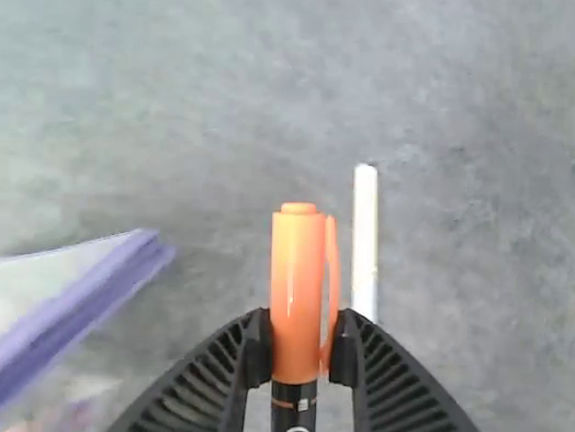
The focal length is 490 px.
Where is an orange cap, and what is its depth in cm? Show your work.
Position in the image: (304, 234)
Endpoints: (302, 383), (307, 204)
Apparent span = √((307 - 302)² + (383 - 204)²) = 179 px
True span ≈ 4.5 cm
Depth = focal length · true span / apparent span = 490 · 4.5 / 179 = 12.3 cm
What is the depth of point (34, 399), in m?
0.306
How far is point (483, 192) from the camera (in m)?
0.321
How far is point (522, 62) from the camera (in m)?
0.332
